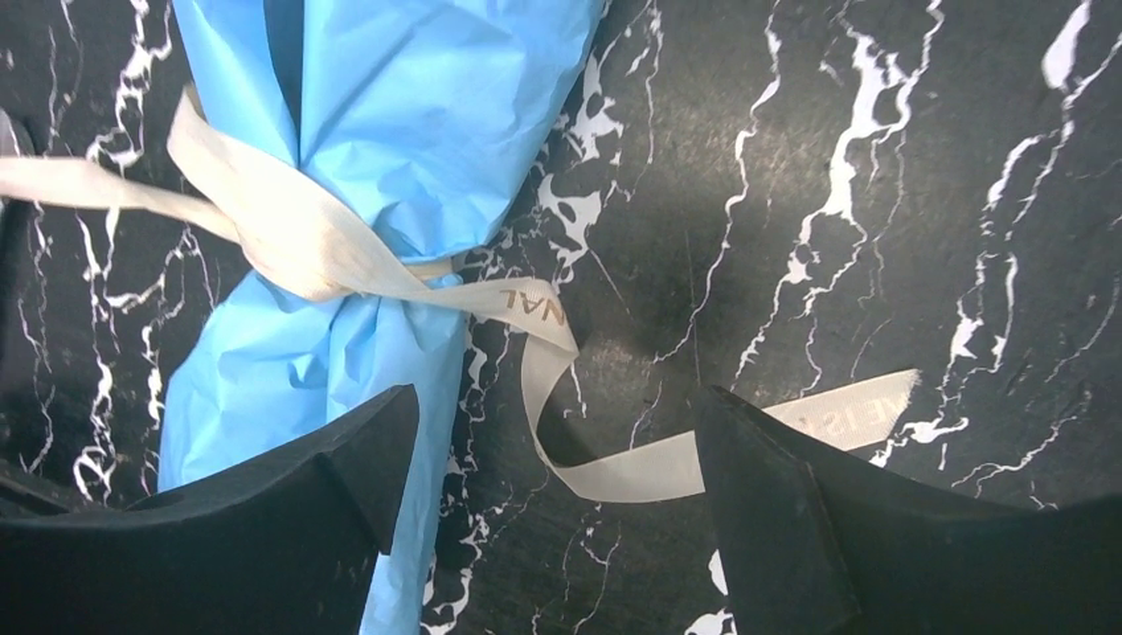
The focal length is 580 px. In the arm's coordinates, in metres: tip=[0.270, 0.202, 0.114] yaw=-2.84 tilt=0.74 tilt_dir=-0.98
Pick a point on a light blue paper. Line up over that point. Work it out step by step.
Light blue paper: pixel (438, 78)
Going straight down, the gripper lands at: (599, 327)
Error right in the picture ≈ -0.036 m
Error up in the picture ≈ 0.086 m
Picture right, in the arm's axes = (cos(yaw), sin(yaw)) = (cos(-2.84), sin(-2.84)) = (-0.955, -0.297)
Picture up, in the arm's axes = (-sin(yaw), cos(yaw)) = (0.297, -0.955)
Move = error right · picture right + error up · picture up = -0.036 · (-0.955, -0.297) + 0.086 · (0.297, -0.955) = (0.060, -0.071) m
Goal = tip + move = (0.270, 0.202) + (0.060, -0.071) = (0.330, 0.131) m
Distance to move = √(0.060² + (-0.071)²) = 0.093 m
Already lined up (within 0.02 m)? 0.093 ≥ 0.02, so no
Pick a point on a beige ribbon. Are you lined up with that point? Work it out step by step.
Beige ribbon: pixel (306, 238)
Going straight down, the gripper lands at: (599, 327)
Error right in the picture ≈ -0.078 m
Error up in the picture ≈ 0.039 m
Picture right, in the arm's axes = (cos(yaw), sin(yaw)) = (cos(-2.84), sin(-2.84)) = (-0.955, -0.297)
Picture up, in the arm's axes = (-sin(yaw), cos(yaw)) = (0.297, -0.955)
Move = error right · picture right + error up · picture up = -0.078 · (-0.955, -0.297) + 0.039 · (0.297, -0.955) = (0.086, -0.014) m
Goal = tip + move = (0.270, 0.202) + (0.086, -0.014) = (0.356, 0.188) m
Distance to move = √(0.086² + (-0.014)²) = 0.087 m
Lined up (within 0.02 m)? 0.087 ≥ 0.02, so no
